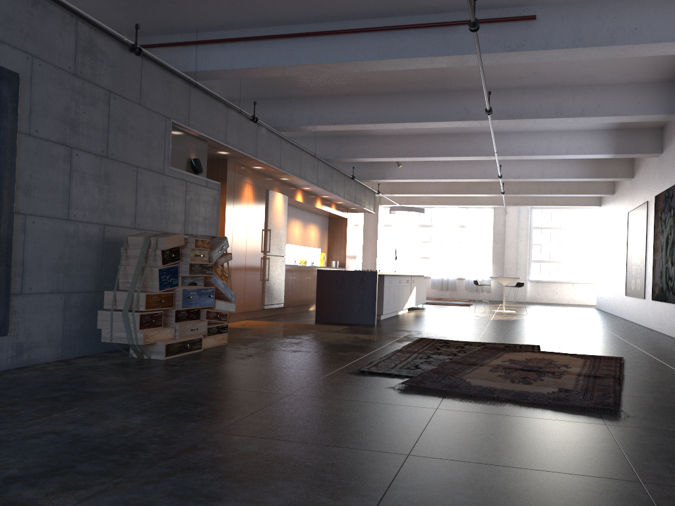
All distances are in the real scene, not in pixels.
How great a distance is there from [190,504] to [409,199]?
1962cm

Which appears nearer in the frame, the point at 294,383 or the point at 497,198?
the point at 294,383

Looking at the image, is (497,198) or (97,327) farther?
(497,198)

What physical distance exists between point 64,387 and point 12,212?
1659mm

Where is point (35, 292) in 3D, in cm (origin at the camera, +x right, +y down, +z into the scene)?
(-292, 24, 522)

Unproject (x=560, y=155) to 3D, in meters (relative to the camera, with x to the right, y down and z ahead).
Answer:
(4.06, -2.25, 11.95)

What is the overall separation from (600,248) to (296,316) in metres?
12.3

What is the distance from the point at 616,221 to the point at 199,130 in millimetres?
12901

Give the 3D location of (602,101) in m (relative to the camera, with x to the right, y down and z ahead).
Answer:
(3.71, -2.54, 9.00)

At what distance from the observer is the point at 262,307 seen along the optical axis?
36.3ft

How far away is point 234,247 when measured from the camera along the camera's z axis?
9.91 m

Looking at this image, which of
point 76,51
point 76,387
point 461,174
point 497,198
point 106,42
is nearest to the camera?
point 76,387

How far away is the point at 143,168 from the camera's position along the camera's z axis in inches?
262

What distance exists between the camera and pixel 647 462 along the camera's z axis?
3033mm

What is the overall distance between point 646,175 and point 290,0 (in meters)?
9.40

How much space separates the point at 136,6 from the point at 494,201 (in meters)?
15.7

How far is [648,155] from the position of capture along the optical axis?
38.0 ft

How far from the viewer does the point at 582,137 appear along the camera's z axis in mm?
11793

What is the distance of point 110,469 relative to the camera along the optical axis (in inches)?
104

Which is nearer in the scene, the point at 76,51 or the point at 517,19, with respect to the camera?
the point at 76,51

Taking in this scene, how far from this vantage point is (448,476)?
2.72m

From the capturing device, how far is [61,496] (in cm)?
232

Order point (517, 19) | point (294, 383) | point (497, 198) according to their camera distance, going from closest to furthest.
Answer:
point (294, 383)
point (517, 19)
point (497, 198)
